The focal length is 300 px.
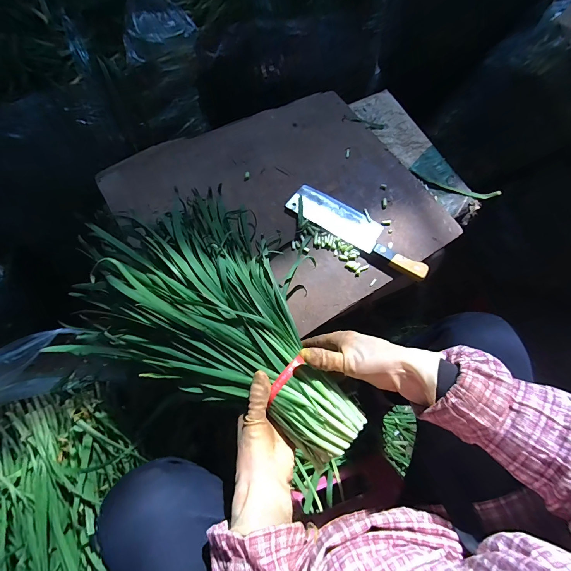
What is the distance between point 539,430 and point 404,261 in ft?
0.945

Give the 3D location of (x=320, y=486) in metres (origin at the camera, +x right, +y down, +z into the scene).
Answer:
(0.076, 0.435, 0.629)

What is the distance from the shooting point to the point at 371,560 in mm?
308

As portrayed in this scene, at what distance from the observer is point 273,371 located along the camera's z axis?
366mm

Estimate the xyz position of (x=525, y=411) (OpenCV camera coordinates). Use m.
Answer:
(0.237, 0.124, 0.283)

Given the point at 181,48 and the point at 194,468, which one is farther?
the point at 181,48

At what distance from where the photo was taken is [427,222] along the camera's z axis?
1.795ft

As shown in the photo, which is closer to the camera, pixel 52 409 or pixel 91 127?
pixel 52 409

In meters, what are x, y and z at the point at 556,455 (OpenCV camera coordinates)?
(0.248, 0.156, 0.262)

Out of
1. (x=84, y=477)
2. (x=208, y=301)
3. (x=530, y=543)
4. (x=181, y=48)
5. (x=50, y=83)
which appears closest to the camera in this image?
(x=530, y=543)

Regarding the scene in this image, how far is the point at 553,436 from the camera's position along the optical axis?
0.268 m

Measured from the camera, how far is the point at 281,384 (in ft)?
1.173

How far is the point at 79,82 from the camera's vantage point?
0.551m

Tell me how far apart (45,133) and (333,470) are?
87.6 cm

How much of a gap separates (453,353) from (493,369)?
2.01 inches

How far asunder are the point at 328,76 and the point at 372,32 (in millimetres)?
142

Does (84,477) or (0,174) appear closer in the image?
(84,477)

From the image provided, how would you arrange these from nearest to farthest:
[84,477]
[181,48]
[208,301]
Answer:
[208,301]
[84,477]
[181,48]

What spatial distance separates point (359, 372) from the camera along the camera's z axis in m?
0.341

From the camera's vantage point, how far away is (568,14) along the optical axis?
0.510 m

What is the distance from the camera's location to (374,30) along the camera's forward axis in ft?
2.545

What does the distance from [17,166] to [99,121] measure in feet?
0.567

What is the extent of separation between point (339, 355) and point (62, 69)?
0.671 meters
